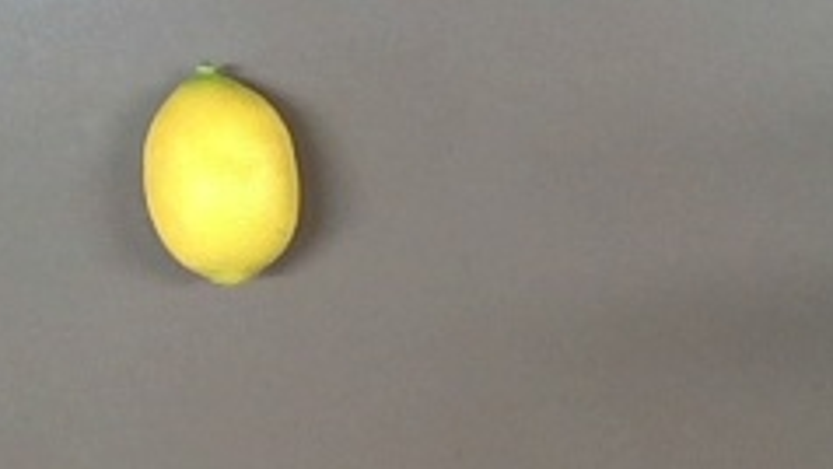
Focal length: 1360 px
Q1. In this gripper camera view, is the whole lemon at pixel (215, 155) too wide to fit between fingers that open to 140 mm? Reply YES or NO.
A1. NO

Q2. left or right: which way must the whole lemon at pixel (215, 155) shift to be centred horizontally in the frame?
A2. right

